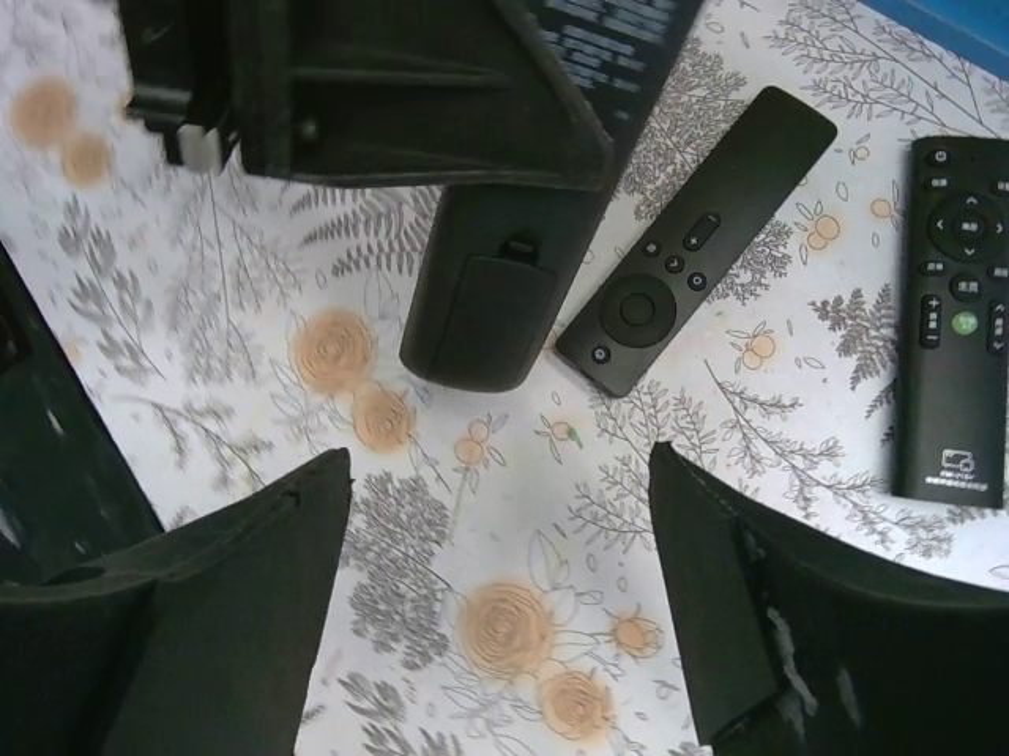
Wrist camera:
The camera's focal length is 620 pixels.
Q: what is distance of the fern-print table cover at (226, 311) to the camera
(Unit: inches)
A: 11.8in
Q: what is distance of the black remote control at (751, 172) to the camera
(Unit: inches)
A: 10.3in
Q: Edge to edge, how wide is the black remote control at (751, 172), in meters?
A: 0.038m
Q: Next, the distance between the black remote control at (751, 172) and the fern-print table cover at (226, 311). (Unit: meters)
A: 0.249m
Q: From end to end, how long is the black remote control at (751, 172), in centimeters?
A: 15.0cm
